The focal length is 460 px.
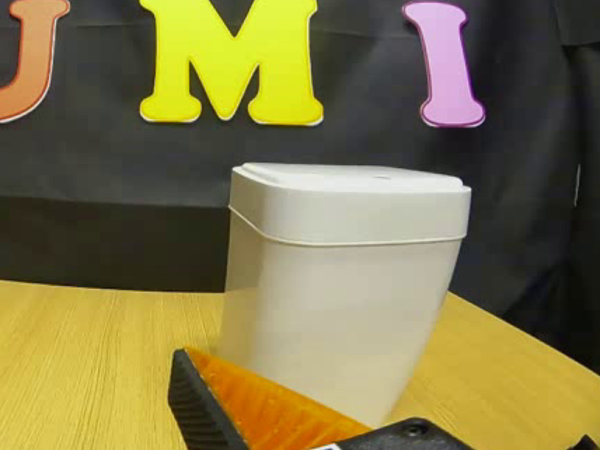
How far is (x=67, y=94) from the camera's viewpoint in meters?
0.646

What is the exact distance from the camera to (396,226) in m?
0.322

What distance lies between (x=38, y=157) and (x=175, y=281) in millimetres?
338

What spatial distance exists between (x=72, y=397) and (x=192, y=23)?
68.7 centimetres

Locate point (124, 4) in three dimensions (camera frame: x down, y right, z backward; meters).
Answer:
(-0.446, -0.276, -0.663)

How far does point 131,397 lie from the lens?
1.337 ft

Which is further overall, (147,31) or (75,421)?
(147,31)

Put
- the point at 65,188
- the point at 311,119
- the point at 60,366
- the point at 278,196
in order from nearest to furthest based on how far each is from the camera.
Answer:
1. the point at 278,196
2. the point at 60,366
3. the point at 65,188
4. the point at 311,119

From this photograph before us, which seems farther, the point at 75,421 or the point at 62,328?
the point at 62,328

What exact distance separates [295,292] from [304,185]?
83 mm

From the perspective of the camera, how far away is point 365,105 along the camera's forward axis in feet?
2.658

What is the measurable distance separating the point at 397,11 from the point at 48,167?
0.756m

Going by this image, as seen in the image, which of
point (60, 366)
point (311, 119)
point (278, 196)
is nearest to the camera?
point (278, 196)

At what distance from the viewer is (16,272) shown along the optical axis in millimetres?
649

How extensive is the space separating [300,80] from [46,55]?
456mm

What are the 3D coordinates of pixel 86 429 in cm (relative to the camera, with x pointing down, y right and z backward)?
(21.9, -16.6, -33.9)

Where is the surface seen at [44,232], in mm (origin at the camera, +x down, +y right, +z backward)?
(19, -417, -650)

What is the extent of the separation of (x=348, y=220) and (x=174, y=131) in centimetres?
50.6

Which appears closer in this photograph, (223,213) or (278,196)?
(278,196)

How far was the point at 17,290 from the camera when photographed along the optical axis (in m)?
0.601

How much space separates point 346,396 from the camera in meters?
0.367

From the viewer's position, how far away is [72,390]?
39.1 centimetres

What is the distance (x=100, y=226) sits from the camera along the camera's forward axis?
68.1 cm
